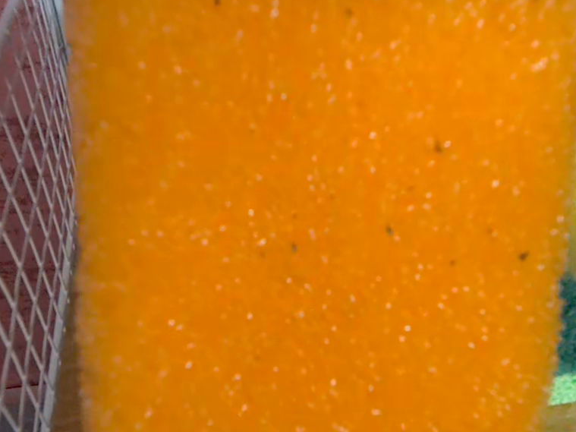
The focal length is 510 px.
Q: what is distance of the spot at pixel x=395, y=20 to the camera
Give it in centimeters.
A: 6.5 centimeters
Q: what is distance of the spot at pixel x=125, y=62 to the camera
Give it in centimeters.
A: 6.5 centimeters
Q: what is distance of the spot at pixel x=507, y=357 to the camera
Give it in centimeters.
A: 6.8 centimeters
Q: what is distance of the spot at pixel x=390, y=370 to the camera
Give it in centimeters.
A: 6.7 centimeters
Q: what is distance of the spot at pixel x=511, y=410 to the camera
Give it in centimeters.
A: 6.8 centimeters
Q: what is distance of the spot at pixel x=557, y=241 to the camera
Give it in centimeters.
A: 6.8 centimeters
